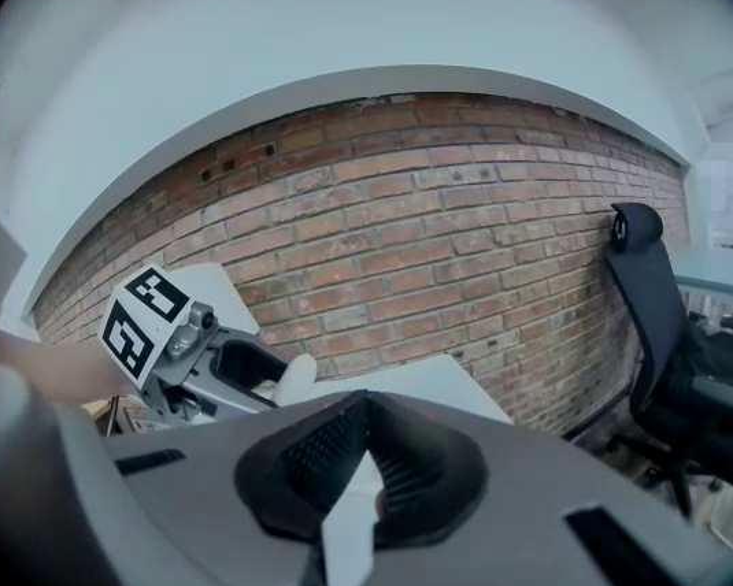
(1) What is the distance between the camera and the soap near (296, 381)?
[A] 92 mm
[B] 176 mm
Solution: [B]
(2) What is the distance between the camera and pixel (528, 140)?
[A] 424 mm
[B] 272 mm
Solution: [A]
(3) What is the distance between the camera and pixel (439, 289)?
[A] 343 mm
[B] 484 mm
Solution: [B]
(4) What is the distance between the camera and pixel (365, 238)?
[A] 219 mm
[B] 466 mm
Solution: [B]
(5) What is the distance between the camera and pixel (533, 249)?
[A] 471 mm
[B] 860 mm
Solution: [A]
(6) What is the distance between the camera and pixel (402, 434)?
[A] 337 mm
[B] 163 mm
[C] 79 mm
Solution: [C]
